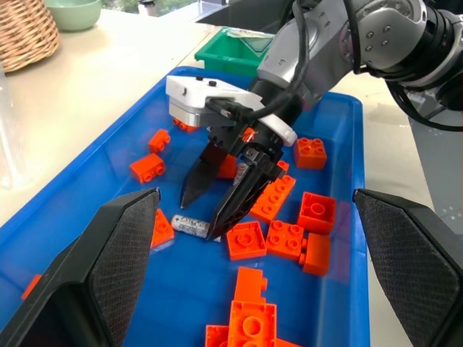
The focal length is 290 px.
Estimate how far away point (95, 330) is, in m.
0.061
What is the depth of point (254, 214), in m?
0.260
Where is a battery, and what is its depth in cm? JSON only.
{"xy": [189, 225], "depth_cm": 25.0}
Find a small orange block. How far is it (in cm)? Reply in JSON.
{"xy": [244, 238], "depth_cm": 23.8}
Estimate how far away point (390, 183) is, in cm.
31.0
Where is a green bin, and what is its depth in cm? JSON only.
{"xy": [224, 59], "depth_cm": 35.4}
